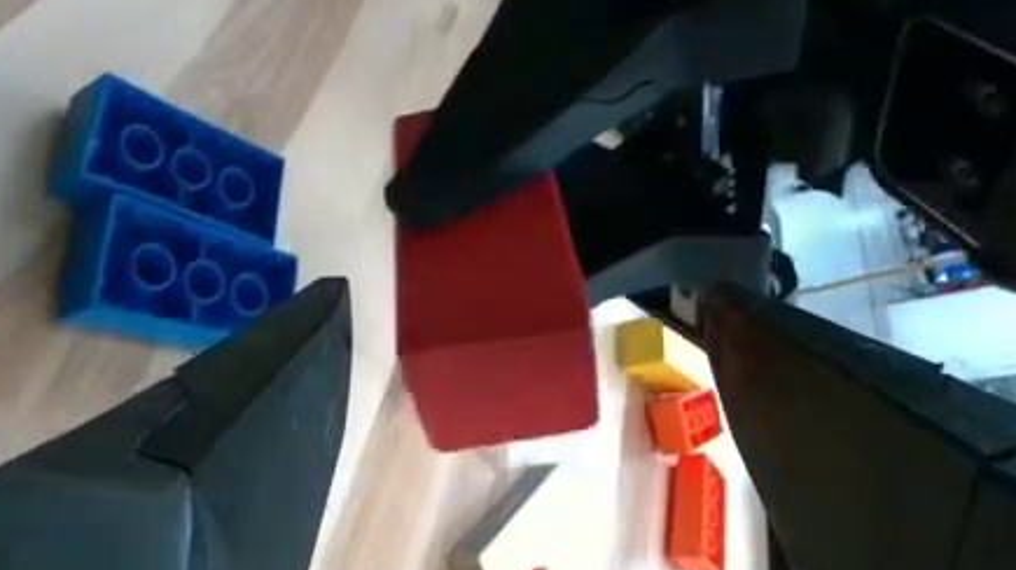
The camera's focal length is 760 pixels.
Input: Let's figure out how wide the red block located at (x=491, y=293) is. Answer in mm. Number only.
Output: 30
Input: farther from camera: the blue block located at (x=138, y=150) or the orange block located at (x=683, y=412)?
Output: orange block
Input: Length of the straight line joining the orange block located at (x=683, y=412) and the blue block located at (x=138, y=150) (mm)? Number only.
Output: 364
